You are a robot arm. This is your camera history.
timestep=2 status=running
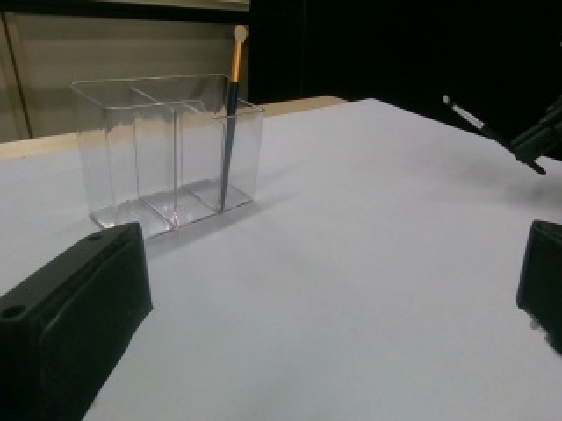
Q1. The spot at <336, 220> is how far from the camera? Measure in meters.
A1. ~0.347 m

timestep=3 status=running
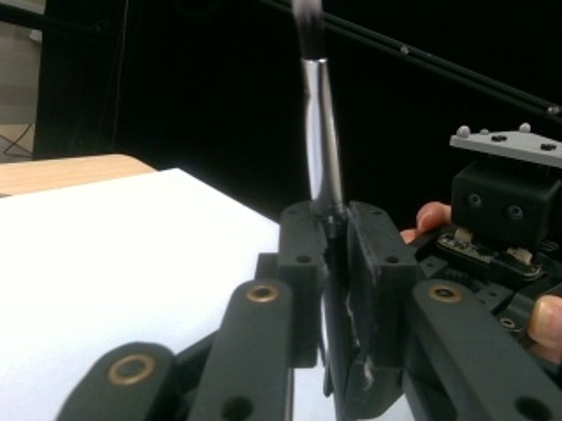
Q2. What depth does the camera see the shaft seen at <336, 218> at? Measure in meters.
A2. ~0.098 m

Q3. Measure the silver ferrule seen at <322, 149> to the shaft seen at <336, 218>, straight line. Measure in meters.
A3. ~0.018 m

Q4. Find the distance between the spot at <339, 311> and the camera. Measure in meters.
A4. ~0.099 m

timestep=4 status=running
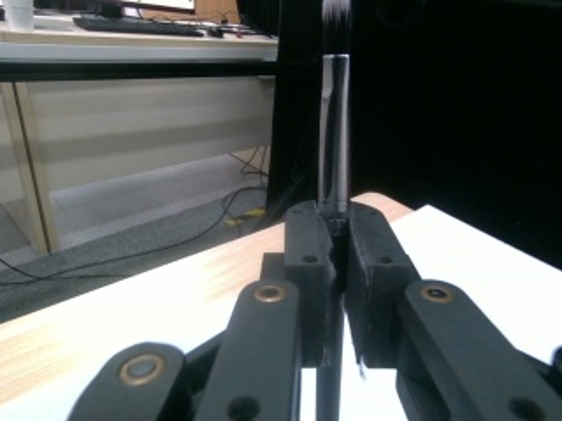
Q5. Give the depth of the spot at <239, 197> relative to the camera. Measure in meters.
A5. ~2.071 m

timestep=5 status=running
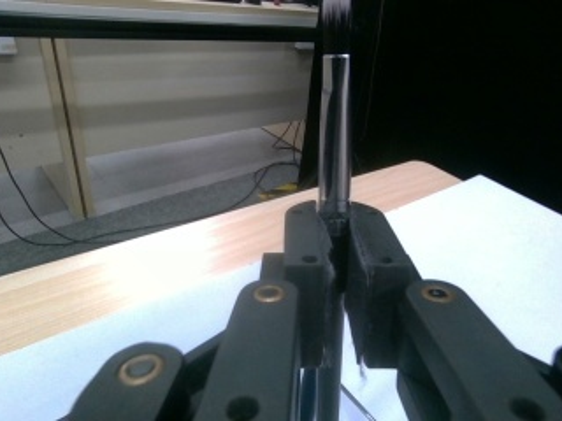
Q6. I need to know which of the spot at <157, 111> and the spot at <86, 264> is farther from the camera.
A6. the spot at <157, 111>

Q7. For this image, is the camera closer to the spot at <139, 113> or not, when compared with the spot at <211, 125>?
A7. yes

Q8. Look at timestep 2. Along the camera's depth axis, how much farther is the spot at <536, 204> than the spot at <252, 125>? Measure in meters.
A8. ~0.117 m

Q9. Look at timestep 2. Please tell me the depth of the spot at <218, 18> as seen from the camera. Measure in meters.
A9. ~1.304 m

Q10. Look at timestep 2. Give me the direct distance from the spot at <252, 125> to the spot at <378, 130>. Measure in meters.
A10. ~0.336 m

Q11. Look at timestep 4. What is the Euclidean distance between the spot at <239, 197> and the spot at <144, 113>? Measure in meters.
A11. ~0.747 m

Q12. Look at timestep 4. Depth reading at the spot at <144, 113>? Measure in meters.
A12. ~1.449 m

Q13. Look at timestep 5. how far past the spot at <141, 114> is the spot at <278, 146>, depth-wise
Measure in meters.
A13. ~0.795 m

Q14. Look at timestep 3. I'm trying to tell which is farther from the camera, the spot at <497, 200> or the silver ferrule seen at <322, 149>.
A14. the spot at <497, 200>

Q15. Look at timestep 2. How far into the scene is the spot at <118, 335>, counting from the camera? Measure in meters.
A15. ~0.076 m

